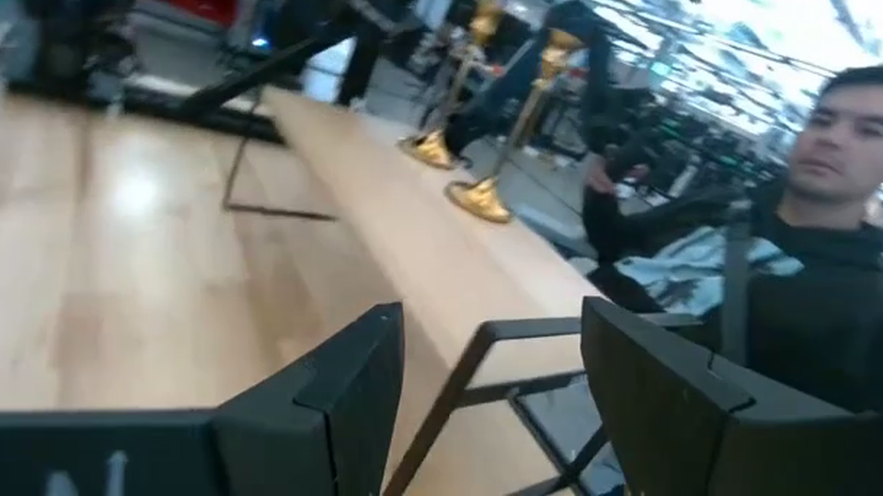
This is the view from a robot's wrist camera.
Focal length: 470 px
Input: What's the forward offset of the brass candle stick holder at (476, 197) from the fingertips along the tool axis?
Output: Around 0.314 m
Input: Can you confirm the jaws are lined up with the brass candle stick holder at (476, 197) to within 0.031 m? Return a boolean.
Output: False
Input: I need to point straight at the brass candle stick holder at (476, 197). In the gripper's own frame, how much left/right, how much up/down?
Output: Right 0.009 m, down 0.054 m
